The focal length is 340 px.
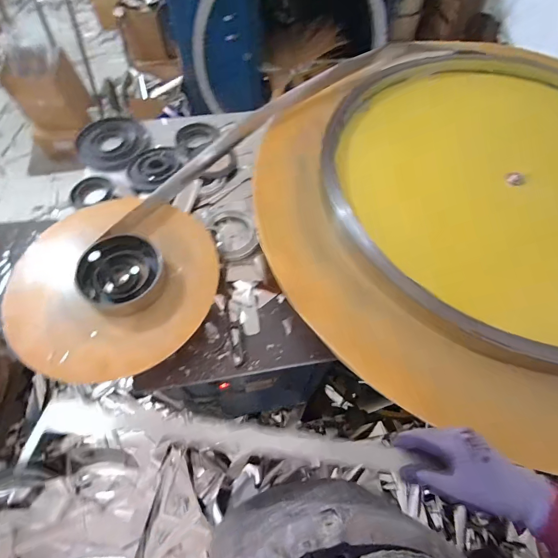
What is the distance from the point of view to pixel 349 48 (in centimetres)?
174.9

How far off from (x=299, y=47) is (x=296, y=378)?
1845mm

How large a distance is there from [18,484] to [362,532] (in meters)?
1.290

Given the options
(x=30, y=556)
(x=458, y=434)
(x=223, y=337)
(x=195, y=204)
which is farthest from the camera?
(x=30, y=556)

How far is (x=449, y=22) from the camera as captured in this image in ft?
5.500

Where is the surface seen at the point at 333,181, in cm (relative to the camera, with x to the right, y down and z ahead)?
(11.8, -21.1, 74.1)

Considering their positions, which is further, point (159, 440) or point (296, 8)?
point (296, 8)

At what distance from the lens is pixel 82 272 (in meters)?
0.625

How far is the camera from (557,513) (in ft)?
1.078

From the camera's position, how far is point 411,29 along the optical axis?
175.9cm

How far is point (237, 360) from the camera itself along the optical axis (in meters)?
0.645

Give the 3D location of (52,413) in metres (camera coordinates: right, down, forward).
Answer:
(-0.843, 0.502, 1.251)

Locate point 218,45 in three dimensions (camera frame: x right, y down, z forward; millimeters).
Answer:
(-276, -1061, 1550)

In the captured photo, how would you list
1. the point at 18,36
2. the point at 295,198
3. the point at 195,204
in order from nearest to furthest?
the point at 295,198
the point at 195,204
the point at 18,36

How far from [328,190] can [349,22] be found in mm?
1459

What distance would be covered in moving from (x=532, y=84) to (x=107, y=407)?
5.671ft

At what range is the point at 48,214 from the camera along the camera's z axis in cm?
173.0

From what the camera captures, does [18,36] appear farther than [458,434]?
Yes

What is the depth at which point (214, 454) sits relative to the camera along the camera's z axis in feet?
3.920

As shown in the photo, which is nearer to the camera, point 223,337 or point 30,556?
point 223,337

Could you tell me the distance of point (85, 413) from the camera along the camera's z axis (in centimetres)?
126.4

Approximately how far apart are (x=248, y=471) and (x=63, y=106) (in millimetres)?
1866

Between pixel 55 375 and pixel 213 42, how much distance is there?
1.568 metres
